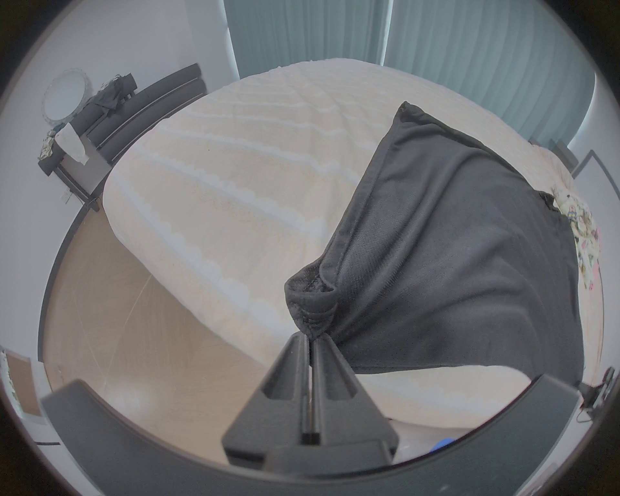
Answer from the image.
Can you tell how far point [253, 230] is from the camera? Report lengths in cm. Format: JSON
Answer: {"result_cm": 13.9}
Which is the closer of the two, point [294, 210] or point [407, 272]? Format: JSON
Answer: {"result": "point [407, 272]"}
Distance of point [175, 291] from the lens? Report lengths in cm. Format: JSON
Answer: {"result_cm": 12.8}
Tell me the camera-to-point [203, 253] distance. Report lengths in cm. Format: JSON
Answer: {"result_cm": 13.1}
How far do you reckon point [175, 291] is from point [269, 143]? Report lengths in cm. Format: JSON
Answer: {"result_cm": 20.5}
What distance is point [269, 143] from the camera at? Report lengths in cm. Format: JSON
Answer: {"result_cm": 19.7}
